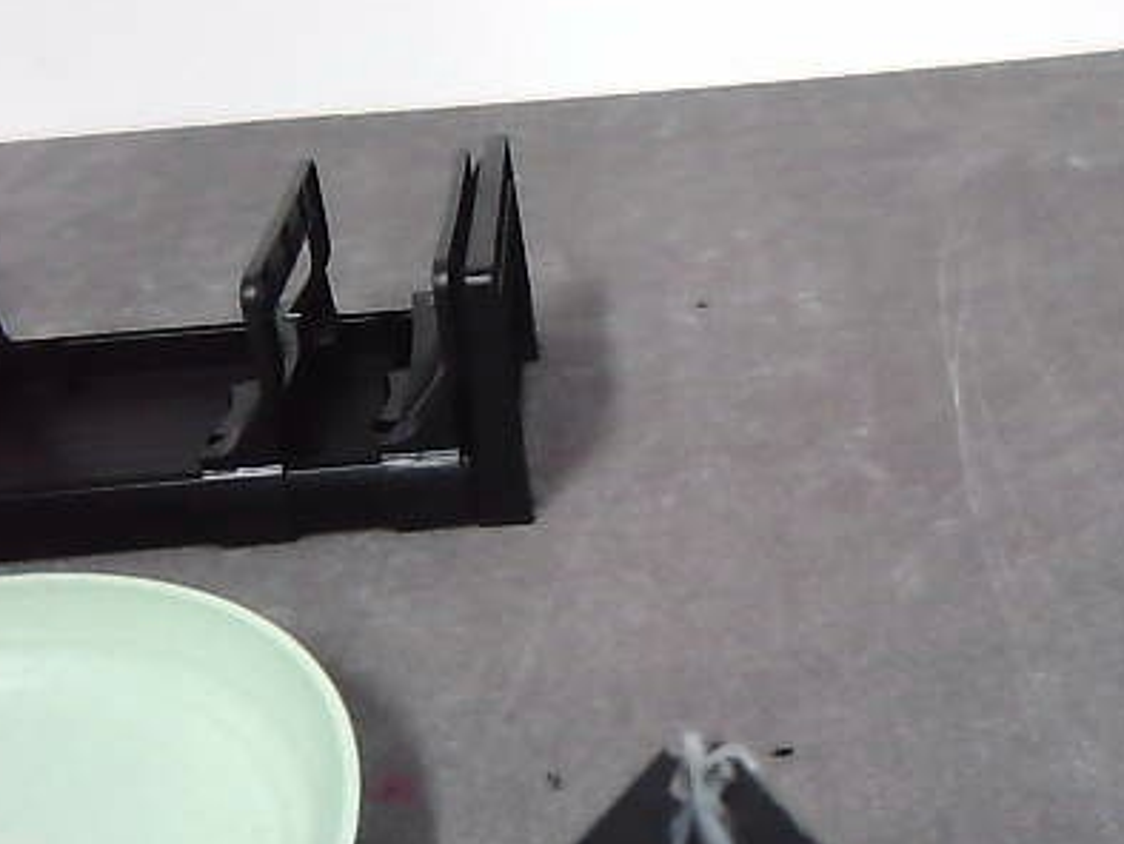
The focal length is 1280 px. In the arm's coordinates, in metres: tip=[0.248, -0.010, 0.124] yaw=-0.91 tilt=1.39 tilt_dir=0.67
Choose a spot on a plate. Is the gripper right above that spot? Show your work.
Plate: pixel (67, 791)
Going straight down, the gripper lands: below the picture
Gap right in the picture ≈ -0.150 m
Gap up in the picture ≈ 0.122 m
Picture right, in the arm's axes = (cos(yaw), sin(yaw)) = (cos(-0.91), sin(-0.91)) = (0.614, -0.790)
Picture up, in the arm's axes = (-sin(yaw), cos(yaw)) = (0.790, 0.614)
Move = gap right * picture right + gap up * picture up = -0.150 * (0.614, -0.790) + 0.122 * (0.790, 0.614) = (0.004, 0.193) m
Target = tip + move = (0.248, -0.010) + (0.004, 0.193) = (0.252, 0.183) m
Length of the move = sqrt(0.004^2 + 0.193^2) = 0.193 m
Lined up (within 0.02 m)? 0.193 >= 0.02, so no
